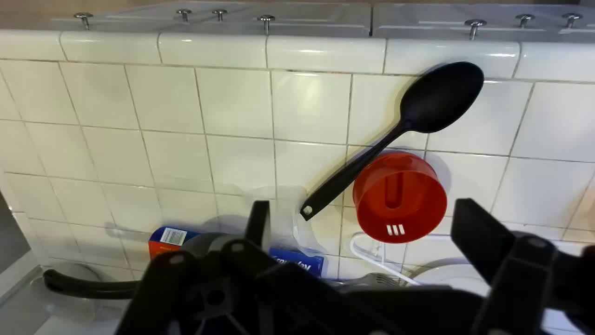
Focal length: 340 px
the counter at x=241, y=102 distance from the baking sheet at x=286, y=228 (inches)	9
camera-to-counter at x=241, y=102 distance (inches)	20
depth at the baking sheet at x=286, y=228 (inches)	24
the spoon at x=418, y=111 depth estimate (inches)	17
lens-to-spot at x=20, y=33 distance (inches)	20
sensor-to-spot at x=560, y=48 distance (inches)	15
